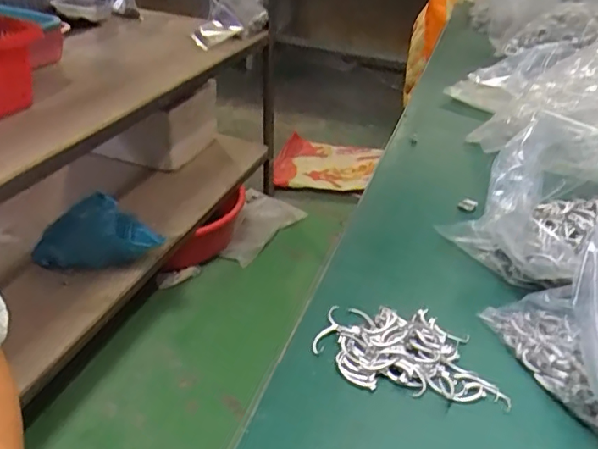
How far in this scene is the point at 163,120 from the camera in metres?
1.577

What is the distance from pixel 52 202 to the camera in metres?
1.607

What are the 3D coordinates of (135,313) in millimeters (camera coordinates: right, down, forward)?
(-428, 235, 1439)

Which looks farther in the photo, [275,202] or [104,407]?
[275,202]

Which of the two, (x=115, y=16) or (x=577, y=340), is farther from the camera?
(x=115, y=16)

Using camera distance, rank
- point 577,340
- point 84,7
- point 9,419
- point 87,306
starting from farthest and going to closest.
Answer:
1. point 84,7
2. point 87,306
3. point 577,340
4. point 9,419

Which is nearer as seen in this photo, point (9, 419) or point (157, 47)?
point (9, 419)

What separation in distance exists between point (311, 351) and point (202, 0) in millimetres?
2580

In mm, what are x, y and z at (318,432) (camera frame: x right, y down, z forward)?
(12, 130, 343)

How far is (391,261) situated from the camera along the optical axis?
0.501 m

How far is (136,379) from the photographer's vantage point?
4.017ft

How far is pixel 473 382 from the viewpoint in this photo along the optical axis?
1.249 feet

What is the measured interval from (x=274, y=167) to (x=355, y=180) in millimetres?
320

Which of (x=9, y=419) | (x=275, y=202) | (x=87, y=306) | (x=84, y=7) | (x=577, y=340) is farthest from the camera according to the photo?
(x=275, y=202)

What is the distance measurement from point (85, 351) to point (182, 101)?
726mm

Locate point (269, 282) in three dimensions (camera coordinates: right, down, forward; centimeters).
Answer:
(-8.0, 15.9, 150.0)

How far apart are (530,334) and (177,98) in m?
1.322

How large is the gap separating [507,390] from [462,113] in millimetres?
453

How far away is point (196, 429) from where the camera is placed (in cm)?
113.1

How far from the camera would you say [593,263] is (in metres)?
0.370

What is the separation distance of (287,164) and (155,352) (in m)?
0.951

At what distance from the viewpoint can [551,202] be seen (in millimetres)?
495

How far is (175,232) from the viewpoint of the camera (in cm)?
145.4
